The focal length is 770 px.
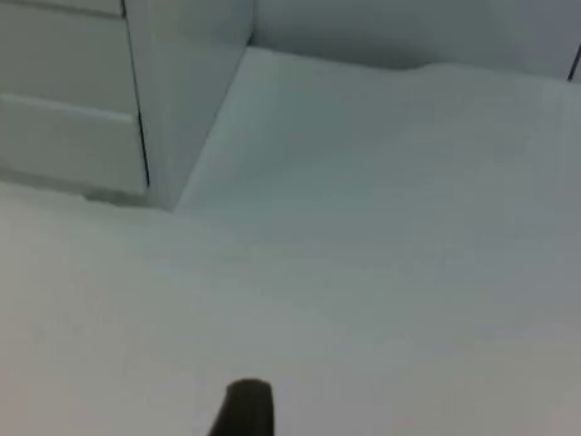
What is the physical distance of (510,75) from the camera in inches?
28.66

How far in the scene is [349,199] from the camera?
23.77 inches

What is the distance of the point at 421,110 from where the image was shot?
2.260 feet

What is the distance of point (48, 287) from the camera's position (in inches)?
20.66

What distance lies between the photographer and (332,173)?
0.624 m

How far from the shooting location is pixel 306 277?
1.786 feet

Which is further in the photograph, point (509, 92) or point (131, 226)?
point (509, 92)

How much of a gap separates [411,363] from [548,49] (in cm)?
34.2

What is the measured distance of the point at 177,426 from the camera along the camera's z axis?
0.456 m

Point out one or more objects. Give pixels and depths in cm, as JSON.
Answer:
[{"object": "cabinet", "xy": [190, 27], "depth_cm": 53.2}]

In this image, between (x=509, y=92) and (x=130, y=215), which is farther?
(x=509, y=92)

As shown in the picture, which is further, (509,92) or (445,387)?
(509,92)

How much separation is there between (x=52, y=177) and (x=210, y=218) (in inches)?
4.79

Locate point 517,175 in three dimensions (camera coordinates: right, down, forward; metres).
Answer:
(0.182, -0.035, 0.633)

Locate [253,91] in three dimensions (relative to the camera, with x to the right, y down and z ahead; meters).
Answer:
(-0.034, -0.115, 0.697)

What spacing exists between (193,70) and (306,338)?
21.1 centimetres

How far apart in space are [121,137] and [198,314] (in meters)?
0.132

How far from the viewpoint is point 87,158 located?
54.6 centimetres
